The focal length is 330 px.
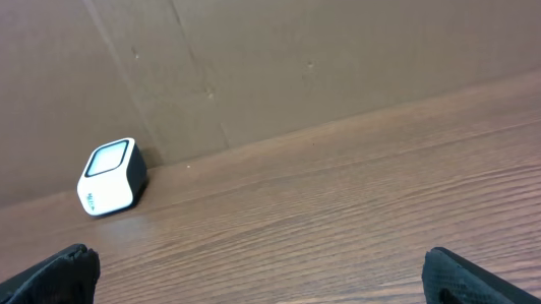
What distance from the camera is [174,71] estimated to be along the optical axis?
0.60 metres

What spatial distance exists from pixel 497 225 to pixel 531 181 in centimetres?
8.0

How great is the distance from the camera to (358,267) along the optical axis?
0.32m

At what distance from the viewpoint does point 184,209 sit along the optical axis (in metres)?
0.51

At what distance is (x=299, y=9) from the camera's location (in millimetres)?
542

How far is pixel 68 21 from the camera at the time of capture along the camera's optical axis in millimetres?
570

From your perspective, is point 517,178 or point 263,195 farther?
point 263,195

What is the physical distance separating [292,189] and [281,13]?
11.65 inches

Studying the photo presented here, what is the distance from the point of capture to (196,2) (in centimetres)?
54.5

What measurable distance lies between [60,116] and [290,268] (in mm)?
580

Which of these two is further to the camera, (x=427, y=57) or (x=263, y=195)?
(x=427, y=57)

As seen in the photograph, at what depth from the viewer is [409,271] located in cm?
29.8

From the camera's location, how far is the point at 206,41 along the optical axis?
573mm

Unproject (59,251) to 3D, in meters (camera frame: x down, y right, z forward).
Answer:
(0.155, -0.328, 0.510)

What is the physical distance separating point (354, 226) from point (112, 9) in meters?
0.53

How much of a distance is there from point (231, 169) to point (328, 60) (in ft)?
0.84

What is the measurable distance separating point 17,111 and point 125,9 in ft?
1.08

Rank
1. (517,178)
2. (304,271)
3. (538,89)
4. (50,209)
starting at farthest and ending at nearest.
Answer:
(50,209)
(538,89)
(517,178)
(304,271)

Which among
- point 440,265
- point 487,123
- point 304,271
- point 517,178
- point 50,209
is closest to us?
point 440,265

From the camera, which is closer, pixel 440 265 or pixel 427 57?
pixel 440 265

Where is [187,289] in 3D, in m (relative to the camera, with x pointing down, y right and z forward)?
(0.149, -0.090, 0.360)

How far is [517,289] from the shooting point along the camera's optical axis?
70 mm

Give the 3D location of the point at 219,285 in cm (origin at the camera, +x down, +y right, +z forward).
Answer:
(14.1, -5.4, 35.2)
